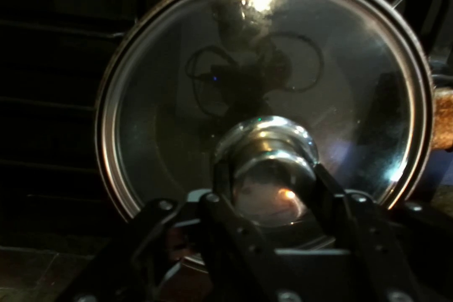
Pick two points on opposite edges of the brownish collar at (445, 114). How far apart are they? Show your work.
Actual size ≈ 3.7 cm
Endpoints: (444, 149), (447, 87)
Apparent size = √((447 − 444)² + (149 − 87)²) = 62 px
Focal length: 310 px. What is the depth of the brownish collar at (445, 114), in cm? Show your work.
Depth = focal length × actual size / apparent size = 310 × 3.7 / 62 = 18.5 cm
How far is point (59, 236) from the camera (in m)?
0.337
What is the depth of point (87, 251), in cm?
34.3
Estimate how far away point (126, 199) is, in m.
0.199
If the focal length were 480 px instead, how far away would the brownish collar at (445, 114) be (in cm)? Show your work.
Depth = focal length × actual size / apparent size = 480 × 3.7 / 62 = 28.6 cm
